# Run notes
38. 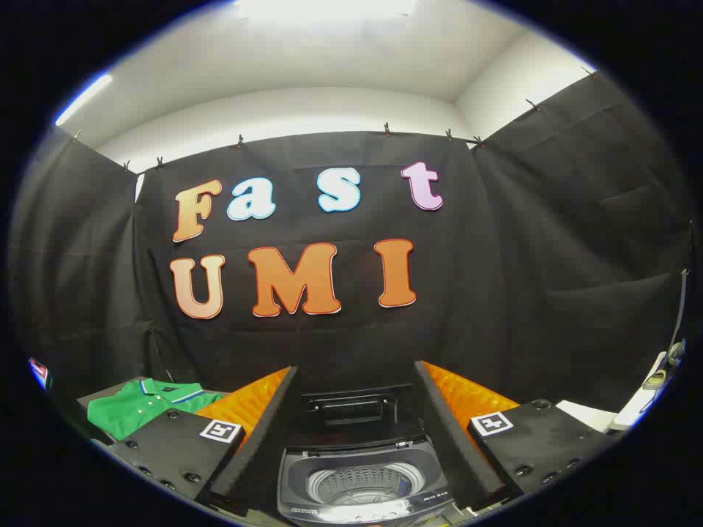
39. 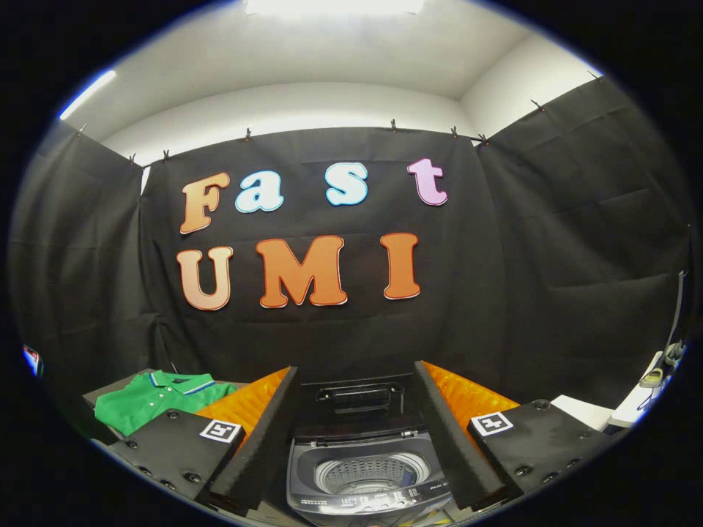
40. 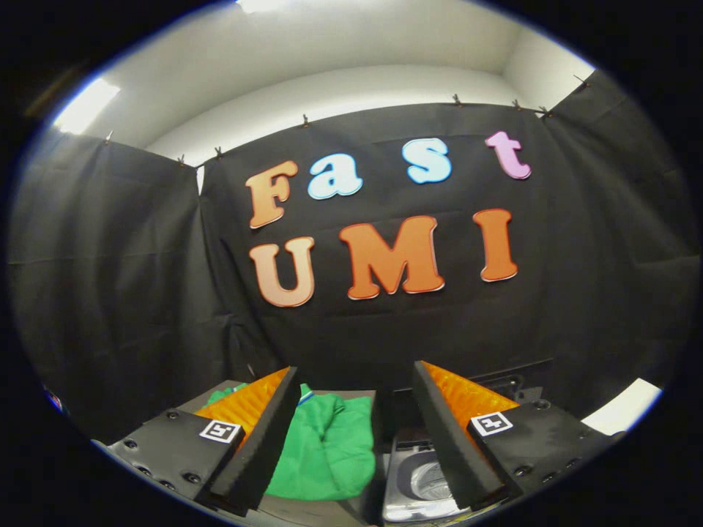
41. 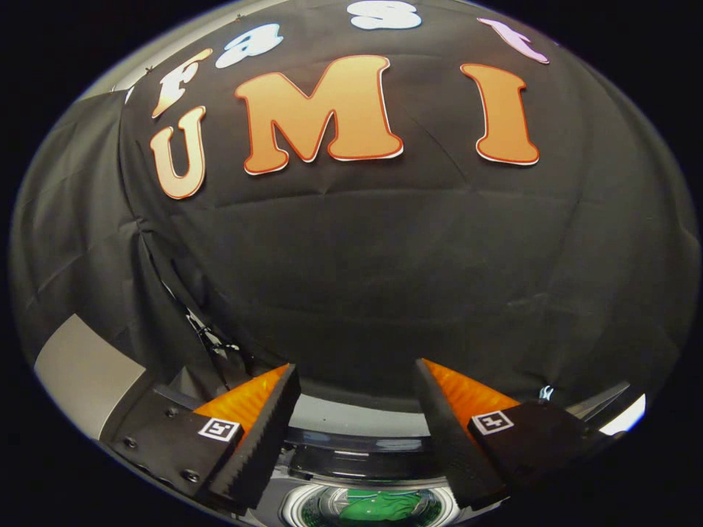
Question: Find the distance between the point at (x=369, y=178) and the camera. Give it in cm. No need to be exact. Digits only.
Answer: 50

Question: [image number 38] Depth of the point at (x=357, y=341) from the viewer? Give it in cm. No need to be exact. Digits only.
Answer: 97

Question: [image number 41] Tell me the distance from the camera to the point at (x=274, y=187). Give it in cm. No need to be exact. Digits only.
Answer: 56

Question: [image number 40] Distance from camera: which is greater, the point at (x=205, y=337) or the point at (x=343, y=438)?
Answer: point at (x=205, y=337)

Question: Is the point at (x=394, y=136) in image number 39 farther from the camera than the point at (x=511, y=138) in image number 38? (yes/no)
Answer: Yes

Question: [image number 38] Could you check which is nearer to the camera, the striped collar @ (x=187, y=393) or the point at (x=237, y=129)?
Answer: striped collar @ (x=187, y=393)

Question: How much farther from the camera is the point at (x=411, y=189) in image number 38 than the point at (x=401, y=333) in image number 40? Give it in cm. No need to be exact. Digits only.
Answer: 14

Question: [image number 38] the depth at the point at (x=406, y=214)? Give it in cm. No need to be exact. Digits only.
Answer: 105

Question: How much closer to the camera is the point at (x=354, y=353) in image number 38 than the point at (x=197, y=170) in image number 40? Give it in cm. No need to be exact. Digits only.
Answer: 27

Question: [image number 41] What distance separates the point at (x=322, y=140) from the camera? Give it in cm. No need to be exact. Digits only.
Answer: 47

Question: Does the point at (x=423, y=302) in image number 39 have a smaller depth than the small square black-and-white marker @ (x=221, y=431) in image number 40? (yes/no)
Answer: No

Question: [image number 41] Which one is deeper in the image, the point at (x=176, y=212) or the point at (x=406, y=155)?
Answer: point at (x=176, y=212)

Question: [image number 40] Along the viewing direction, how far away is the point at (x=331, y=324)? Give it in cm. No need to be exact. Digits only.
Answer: 102

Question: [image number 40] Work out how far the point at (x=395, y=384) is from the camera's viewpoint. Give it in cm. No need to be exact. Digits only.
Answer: 94

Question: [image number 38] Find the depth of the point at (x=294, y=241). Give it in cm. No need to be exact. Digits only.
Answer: 102

